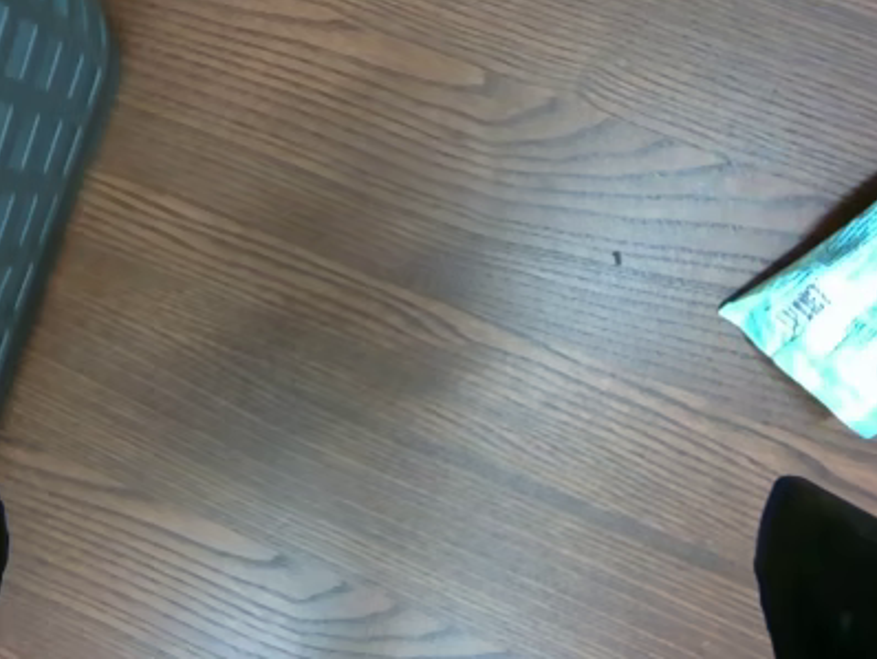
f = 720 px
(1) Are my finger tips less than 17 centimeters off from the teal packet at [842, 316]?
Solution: No.
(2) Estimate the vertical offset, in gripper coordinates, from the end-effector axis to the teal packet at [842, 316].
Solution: Down 9.9 centimeters.
